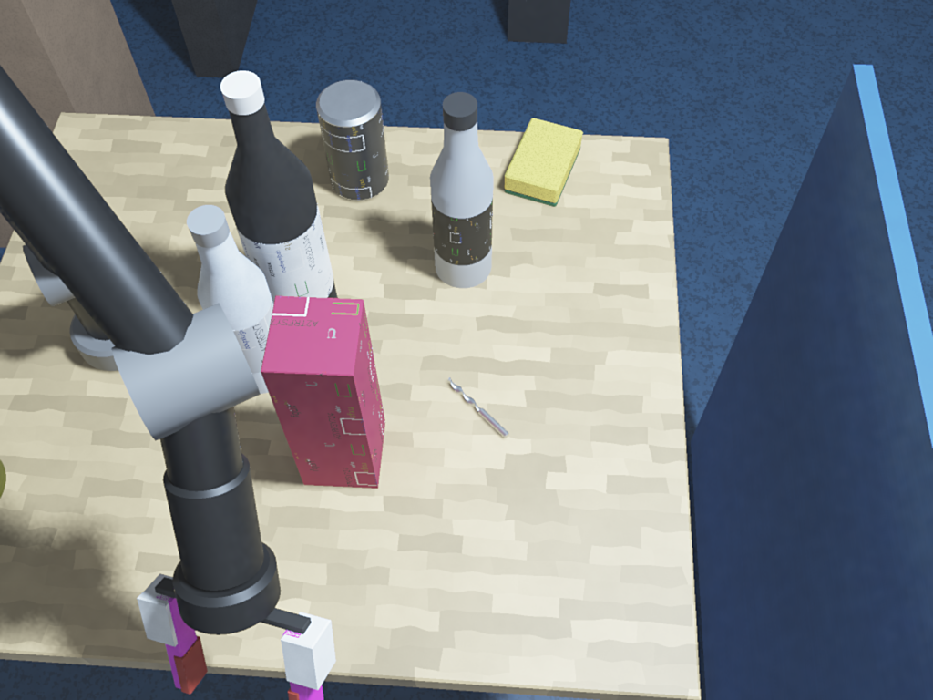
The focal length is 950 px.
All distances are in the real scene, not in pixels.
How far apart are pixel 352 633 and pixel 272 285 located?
1.069 ft

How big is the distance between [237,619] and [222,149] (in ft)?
2.150

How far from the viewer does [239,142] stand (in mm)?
772

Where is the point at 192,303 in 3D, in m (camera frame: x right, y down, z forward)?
(-0.285, -0.048, 0.993)

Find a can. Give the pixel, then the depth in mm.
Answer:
(353,138), 978 mm

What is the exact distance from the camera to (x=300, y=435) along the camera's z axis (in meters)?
0.794

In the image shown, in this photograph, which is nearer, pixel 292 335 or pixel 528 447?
pixel 292 335

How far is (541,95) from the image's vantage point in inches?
89.34

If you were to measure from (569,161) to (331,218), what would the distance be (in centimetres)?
27.1

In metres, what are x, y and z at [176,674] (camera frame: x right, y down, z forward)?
(-0.211, 0.235, 0.692)

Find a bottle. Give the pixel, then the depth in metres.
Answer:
(273,200), 0.805 metres

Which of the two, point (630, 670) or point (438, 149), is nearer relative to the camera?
point (630, 670)

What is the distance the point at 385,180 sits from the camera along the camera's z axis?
41.74 inches

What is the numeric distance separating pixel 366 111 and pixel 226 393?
50.5cm

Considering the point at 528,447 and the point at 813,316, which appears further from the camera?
the point at 813,316

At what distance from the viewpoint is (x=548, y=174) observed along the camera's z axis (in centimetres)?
104.2

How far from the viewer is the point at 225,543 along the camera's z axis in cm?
58.9

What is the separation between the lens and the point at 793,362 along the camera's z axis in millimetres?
1173

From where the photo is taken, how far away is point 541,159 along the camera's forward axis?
41.50 inches
